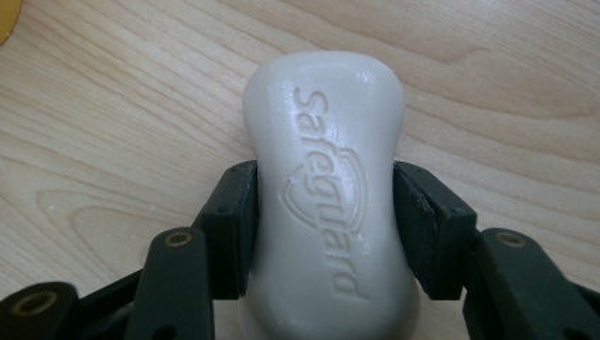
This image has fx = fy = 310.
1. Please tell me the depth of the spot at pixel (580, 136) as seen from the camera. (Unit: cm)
11.4 cm
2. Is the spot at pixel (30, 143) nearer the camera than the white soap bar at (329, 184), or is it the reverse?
The white soap bar at (329, 184)
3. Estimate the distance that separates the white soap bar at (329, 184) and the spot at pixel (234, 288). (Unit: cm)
3.4 cm
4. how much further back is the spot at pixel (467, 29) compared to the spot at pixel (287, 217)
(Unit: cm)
4.1 cm
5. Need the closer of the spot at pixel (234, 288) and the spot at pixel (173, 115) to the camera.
The spot at pixel (234, 288)
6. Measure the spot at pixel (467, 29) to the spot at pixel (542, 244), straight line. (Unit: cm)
8.5 cm
